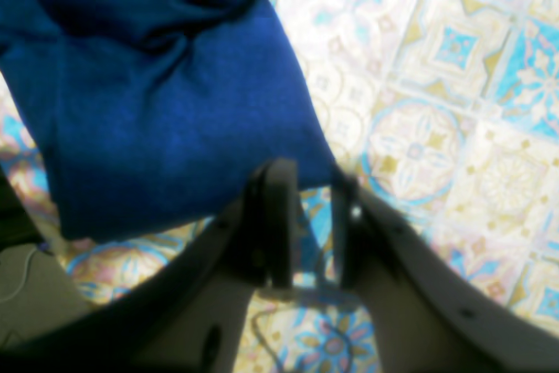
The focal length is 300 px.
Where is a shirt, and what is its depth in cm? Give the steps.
Position in the image: (164, 121)
Edges: (27, 128), (294, 55)
Apparent size = √((294 − 27)² + (128 − 55)²) = 277 px
Physical size ≈ 17.4 cm
Depth = focal length × physical size ÷ apparent size = 300 × 17.4 ÷ 277 = 18.8 cm
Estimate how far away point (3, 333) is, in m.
0.789
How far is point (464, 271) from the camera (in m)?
0.263
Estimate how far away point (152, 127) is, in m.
0.189
